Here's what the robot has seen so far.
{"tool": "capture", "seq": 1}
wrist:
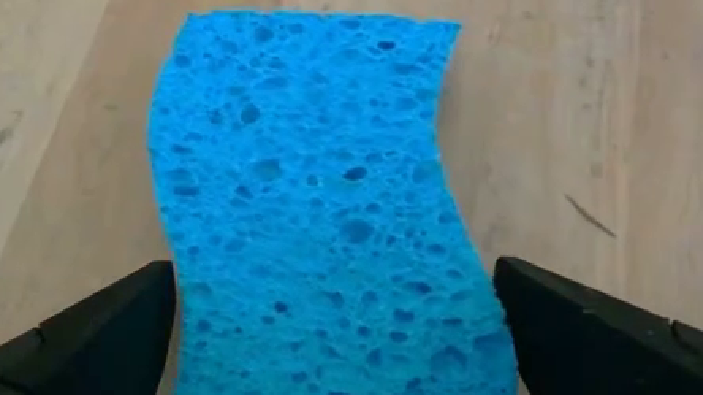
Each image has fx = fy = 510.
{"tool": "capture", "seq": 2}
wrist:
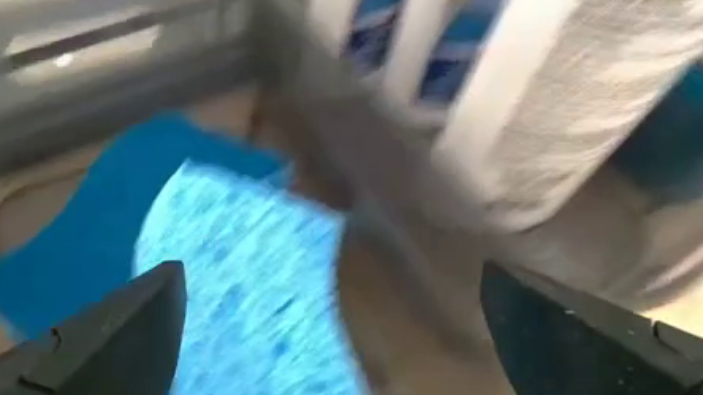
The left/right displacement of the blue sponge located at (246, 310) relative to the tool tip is 2.2 cm to the left.
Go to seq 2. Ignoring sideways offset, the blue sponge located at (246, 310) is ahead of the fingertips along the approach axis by 3.9 cm.
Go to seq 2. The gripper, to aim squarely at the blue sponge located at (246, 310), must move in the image down.
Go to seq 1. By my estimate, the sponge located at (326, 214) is 10.3 cm from the camera.
